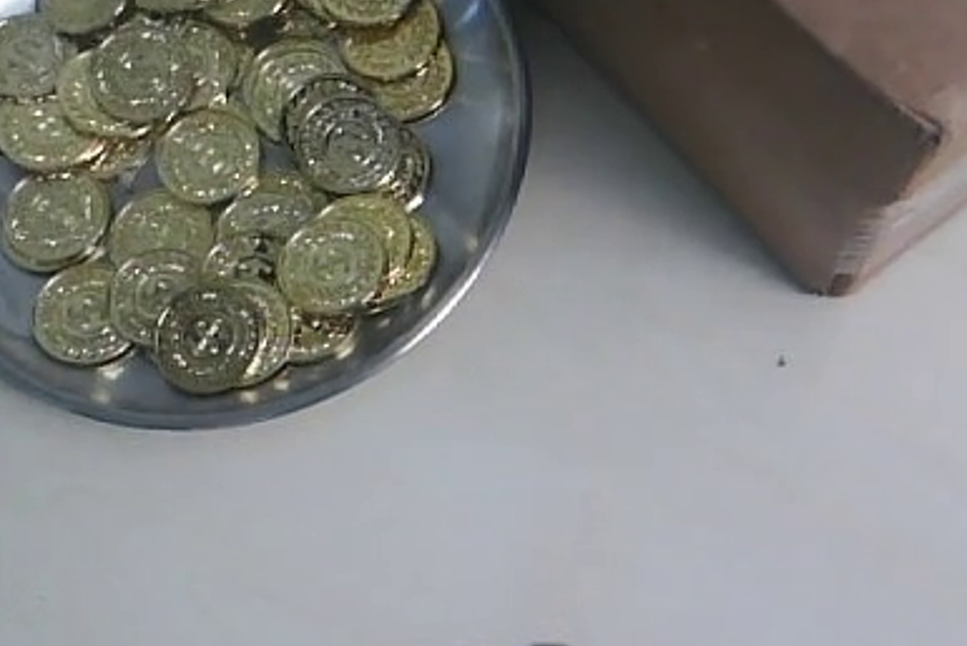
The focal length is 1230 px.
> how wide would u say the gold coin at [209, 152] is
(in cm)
3.3 centimeters.
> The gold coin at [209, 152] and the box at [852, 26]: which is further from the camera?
The gold coin.
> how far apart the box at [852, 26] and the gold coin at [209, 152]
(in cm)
20.7 centimeters.
